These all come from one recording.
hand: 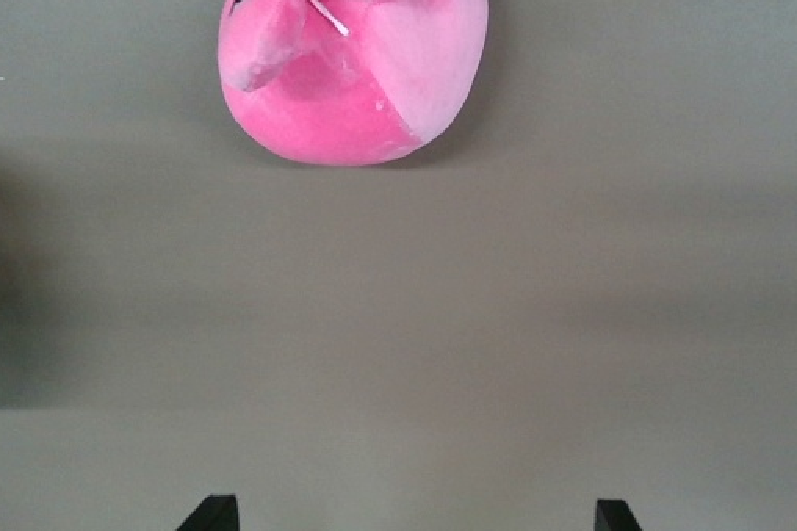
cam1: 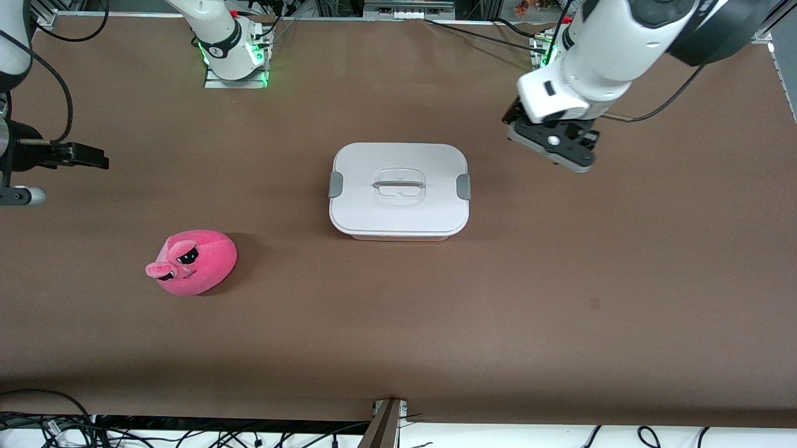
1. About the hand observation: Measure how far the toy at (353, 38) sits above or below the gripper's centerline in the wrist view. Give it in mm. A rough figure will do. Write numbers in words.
Up by one hundred seventy-eight millimetres.
